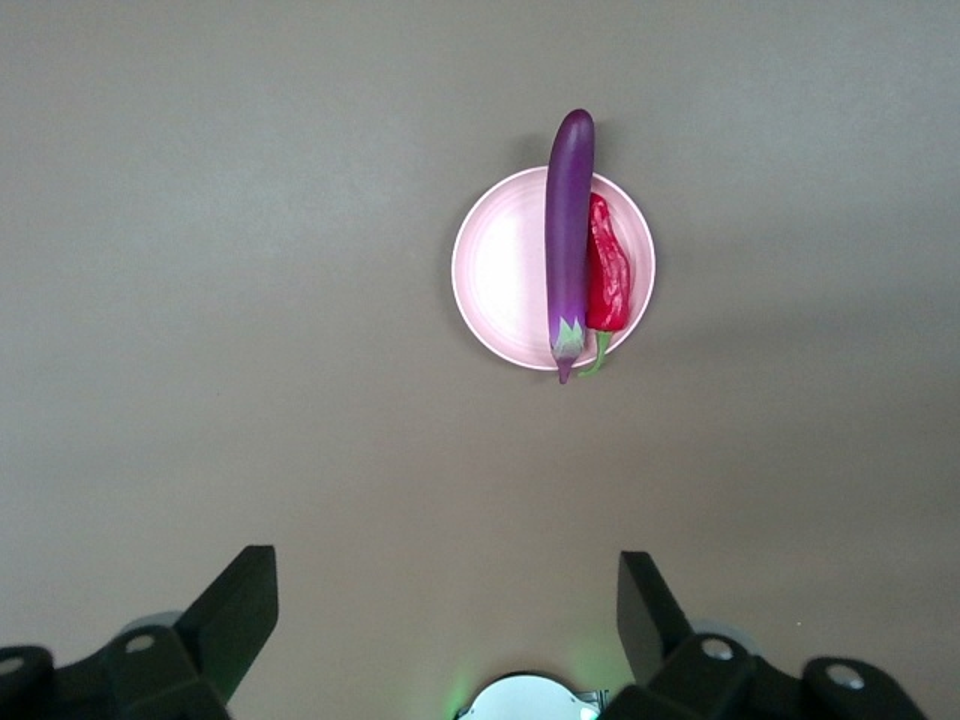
Operator: A caption banner slides in from one edge of the photo. From which edge, bottom or top, must it come to cover the red chili pepper seen at <608, 296> before the purple eggplant?
Robot: Bottom
Operator: Which of the purple eggplant or the red chili pepper seen at <608, 296> survives longer if the picture is cropped upward from its bottom?
Robot: The purple eggplant
